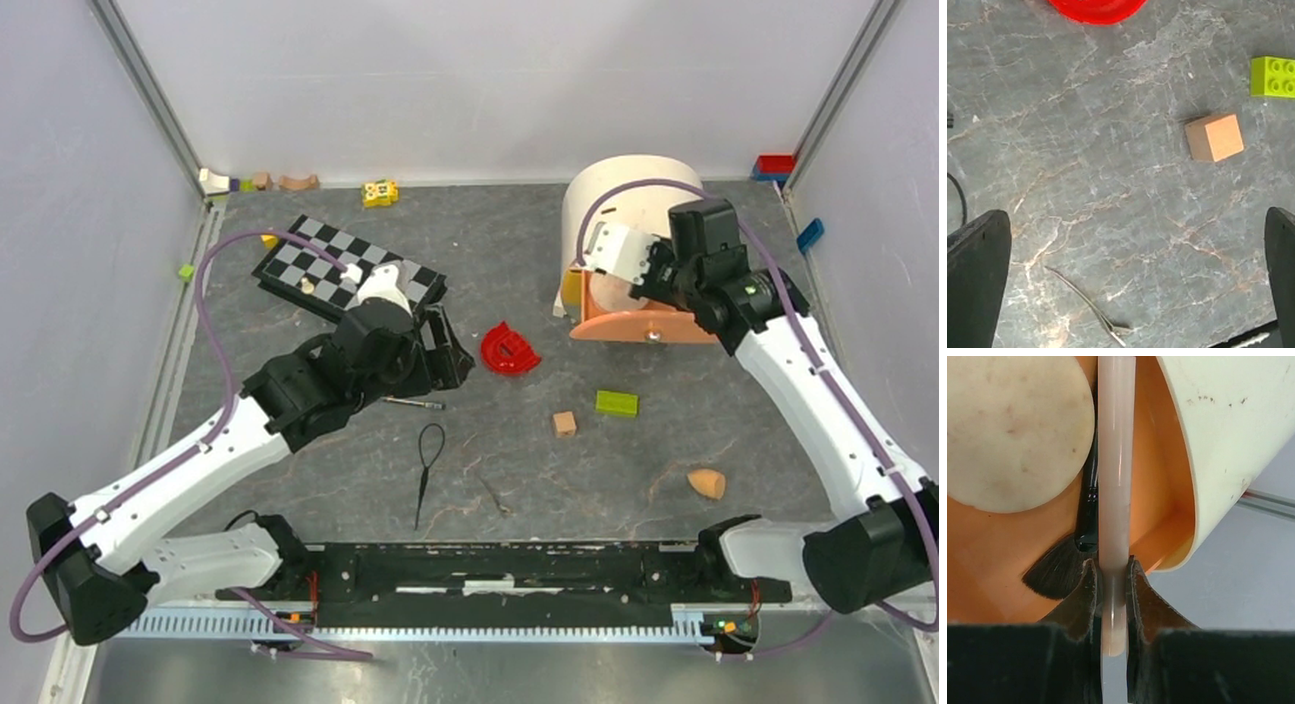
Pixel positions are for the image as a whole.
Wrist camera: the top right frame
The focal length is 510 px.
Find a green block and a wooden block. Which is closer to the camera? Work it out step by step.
Green block: at (1286, 76), depth ≈ 42.4 cm
Wooden block: at (1214, 136), depth ≈ 37.9 cm
Comparison: 37.9 < 42.4
Answer: wooden block
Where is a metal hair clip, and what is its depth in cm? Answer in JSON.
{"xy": [1088, 306], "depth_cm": 37.0}
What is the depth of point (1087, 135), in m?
0.363
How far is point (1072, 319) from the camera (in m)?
0.364
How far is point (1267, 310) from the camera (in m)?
0.451
